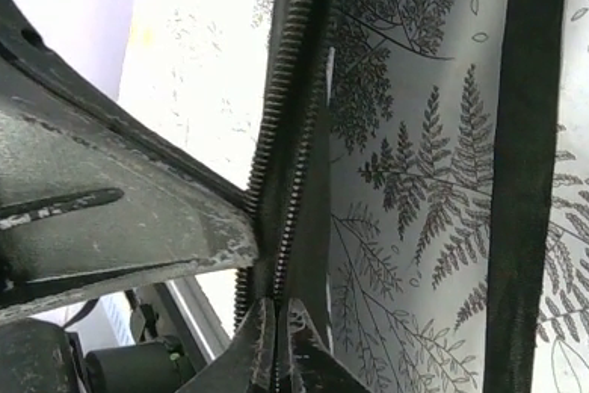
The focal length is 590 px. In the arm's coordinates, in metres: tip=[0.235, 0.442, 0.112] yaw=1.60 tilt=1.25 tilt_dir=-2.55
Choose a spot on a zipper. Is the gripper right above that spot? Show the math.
Zipper: pixel (295, 97)
Going straight down, the gripper lands at: (513, 303)
Gap right in the image ≈ 0.020 m (measured parallel to the ground, though from here the point appears left of the landing spot)
Gap up in the image ≈ 0.049 m
Image right, in the arm's axes = (cos(yaw), sin(yaw)) = (cos(1.60), sin(1.60)) = (-0.029, 1.000)
Image up, in the arm's axes = (-sin(yaw), cos(yaw)) = (-1.000, -0.029)
Move = gap right × image right + gap up × image up = 0.020 × (-0.029, 1.000) + 0.049 × (-1.000, -0.029) = (-0.050, 0.019) m
Goal = tip + move = (0.235, 0.442) + (-0.050, 0.019) = (0.185, 0.461) m
Length of the move = √((-0.050)² + 0.019²) = 0.053 m
Lined up (within 0.02 m)? 0.053 ≥ 0.02, so no
